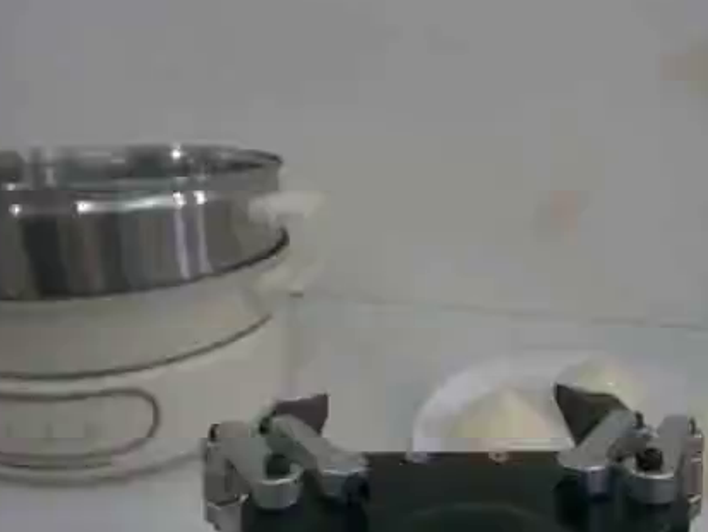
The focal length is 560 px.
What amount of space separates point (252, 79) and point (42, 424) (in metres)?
0.49

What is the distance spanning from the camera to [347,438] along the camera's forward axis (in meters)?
0.50

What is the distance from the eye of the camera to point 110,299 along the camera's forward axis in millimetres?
393

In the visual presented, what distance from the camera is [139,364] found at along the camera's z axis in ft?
1.36

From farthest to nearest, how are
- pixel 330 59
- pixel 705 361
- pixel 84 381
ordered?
pixel 330 59
pixel 705 361
pixel 84 381

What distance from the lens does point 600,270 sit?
0.69m

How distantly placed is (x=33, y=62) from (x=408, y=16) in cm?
53.2

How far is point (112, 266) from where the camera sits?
384 mm

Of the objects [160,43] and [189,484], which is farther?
[160,43]

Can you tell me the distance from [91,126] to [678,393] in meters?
0.82

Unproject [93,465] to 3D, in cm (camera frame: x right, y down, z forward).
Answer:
(-19.1, 14.7, 43.3)

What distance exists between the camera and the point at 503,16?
635 millimetres

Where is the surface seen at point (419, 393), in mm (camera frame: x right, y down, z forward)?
(66, 127, 553)

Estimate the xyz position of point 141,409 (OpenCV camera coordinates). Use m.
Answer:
(-0.152, 0.103, 0.421)

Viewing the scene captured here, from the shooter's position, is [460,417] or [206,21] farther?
[206,21]

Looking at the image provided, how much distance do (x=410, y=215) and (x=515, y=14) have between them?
27.4cm

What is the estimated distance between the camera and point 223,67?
0.76m

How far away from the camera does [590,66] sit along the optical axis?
623mm

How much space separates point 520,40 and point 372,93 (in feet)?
0.63

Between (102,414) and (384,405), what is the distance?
0.24 meters

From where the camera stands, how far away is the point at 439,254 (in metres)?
0.74

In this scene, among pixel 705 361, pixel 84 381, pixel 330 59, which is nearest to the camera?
pixel 84 381
